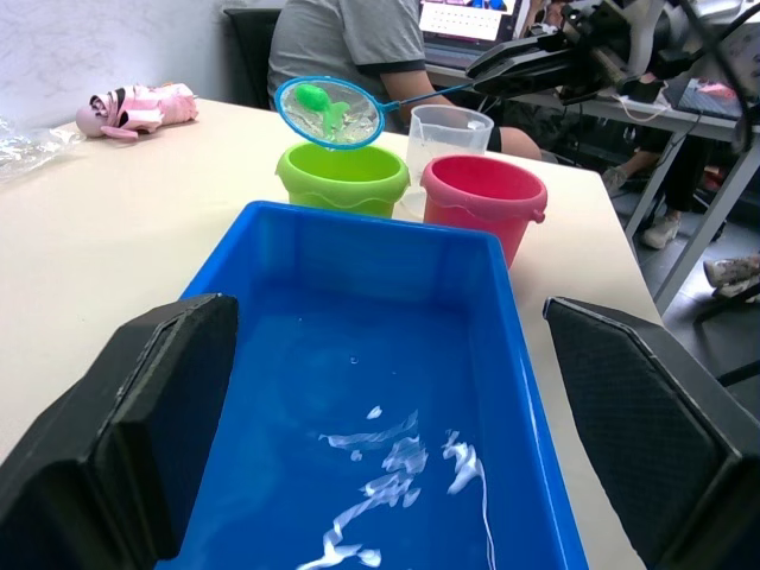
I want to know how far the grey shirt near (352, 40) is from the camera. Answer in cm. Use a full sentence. Measured from the camera, the grey shirt near (352, 40) is 93.6 centimeters away.
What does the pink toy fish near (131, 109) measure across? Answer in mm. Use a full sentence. To grasp the pink toy fish near (131, 109), the gripper must open about 59 millimeters.
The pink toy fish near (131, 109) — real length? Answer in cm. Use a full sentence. Measured along its longest side, the pink toy fish near (131, 109) is about 16.7 centimeters.
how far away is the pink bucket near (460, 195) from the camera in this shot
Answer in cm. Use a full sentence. The pink bucket near (460, 195) appears at a camera distance of 37.1 centimeters.
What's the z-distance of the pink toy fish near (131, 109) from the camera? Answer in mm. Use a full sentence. The distance between the lens and the pink toy fish near (131, 109) is 641 millimeters.
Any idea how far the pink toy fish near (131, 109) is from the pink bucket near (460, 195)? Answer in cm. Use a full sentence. The pink toy fish near (131, 109) and the pink bucket near (460, 195) are 51.5 centimeters apart.
